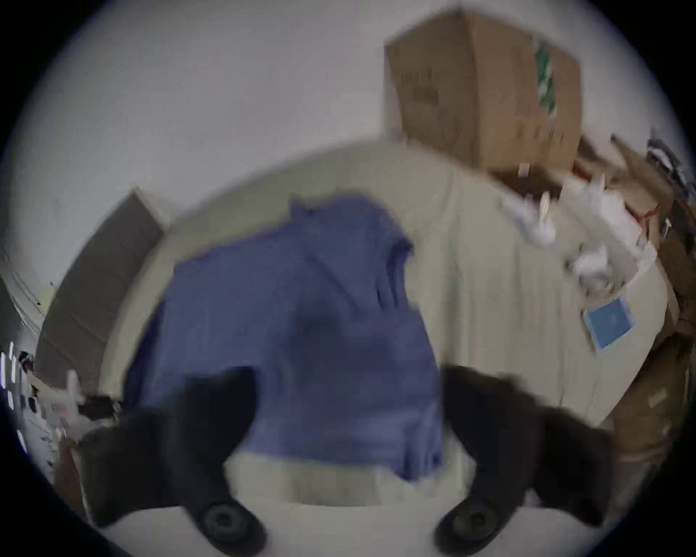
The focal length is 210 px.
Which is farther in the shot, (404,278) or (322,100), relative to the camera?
(322,100)

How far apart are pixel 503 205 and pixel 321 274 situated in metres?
0.387

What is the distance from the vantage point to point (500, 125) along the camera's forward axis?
32.9 centimetres

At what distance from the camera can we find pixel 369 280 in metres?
0.303

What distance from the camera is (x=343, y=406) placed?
0.657 feet

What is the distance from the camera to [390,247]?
32.3cm

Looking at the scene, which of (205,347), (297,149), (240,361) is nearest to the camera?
(240,361)

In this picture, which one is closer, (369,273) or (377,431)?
(377,431)

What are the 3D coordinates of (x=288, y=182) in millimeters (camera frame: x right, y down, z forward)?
(-221, -356, 685)

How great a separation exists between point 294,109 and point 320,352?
3.260 feet

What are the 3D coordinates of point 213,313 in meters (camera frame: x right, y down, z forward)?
(-0.265, 0.069, 0.347)

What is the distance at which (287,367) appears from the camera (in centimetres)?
24.7

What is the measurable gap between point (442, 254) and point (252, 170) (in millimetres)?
1007

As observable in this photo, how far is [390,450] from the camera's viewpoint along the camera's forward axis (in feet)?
0.499

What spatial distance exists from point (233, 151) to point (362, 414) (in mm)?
1134

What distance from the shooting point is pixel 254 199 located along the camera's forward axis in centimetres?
66.6

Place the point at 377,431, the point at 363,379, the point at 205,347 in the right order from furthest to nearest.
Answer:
1. the point at 205,347
2. the point at 363,379
3. the point at 377,431

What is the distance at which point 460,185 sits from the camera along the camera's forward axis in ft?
1.372

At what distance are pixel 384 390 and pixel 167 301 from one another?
594 millimetres

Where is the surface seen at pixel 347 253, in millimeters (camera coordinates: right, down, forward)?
(-1, -44, 352)

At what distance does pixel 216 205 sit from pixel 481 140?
3.473ft

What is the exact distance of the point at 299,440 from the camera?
18.2 centimetres

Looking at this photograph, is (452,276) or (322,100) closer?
(452,276)
